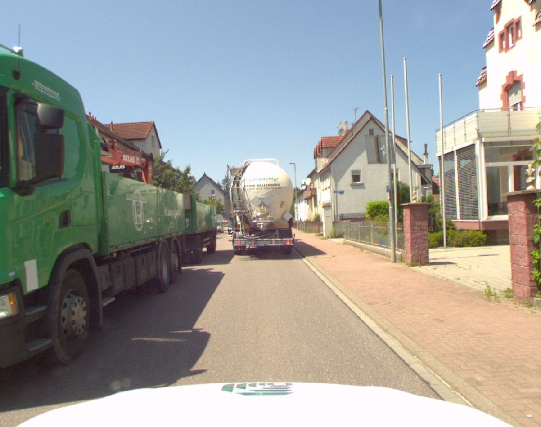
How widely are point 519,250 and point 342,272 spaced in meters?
5.26

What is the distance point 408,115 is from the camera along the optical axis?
16069mm

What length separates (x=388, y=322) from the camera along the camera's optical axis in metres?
6.19

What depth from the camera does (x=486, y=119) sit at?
18456mm

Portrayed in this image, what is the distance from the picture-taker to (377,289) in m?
8.87

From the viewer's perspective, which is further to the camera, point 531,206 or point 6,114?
point 531,206

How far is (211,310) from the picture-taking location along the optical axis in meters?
7.26

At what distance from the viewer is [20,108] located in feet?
13.4

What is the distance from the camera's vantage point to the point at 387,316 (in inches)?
261

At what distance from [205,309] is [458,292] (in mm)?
4619

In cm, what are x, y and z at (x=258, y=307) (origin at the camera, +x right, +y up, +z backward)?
(-24, -160, -747)

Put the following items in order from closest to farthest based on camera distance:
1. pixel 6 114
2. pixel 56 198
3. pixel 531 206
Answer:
pixel 6 114
pixel 56 198
pixel 531 206

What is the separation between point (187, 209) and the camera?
12.9 meters

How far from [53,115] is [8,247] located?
144 centimetres

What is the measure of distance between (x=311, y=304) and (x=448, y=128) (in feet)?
53.6

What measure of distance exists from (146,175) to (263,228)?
491 centimetres

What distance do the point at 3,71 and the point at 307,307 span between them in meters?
5.53

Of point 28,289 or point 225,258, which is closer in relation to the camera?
point 28,289

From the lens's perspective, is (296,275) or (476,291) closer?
(476,291)

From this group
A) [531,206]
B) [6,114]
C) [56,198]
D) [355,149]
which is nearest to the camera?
[6,114]

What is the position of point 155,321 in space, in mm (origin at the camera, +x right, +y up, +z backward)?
(-1748, -1590, -6416)

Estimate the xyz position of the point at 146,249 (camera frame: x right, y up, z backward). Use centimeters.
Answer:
(-255, -73, -867)

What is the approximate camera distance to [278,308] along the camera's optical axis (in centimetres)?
737
